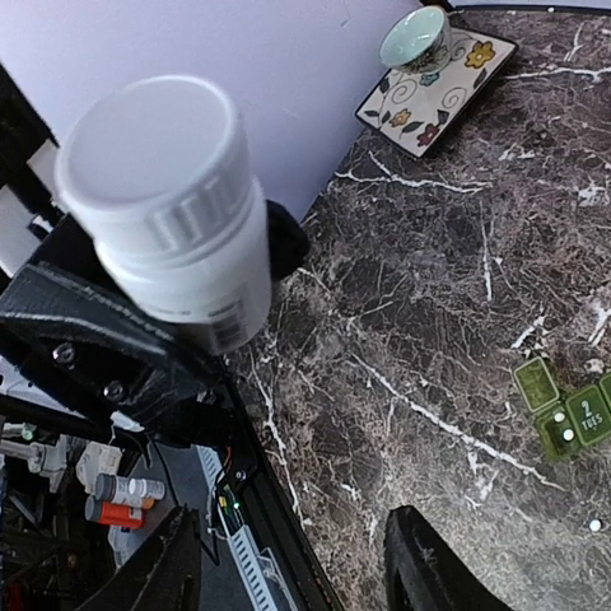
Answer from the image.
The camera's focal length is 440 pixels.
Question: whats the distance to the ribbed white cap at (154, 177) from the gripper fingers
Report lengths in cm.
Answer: 8.1 cm

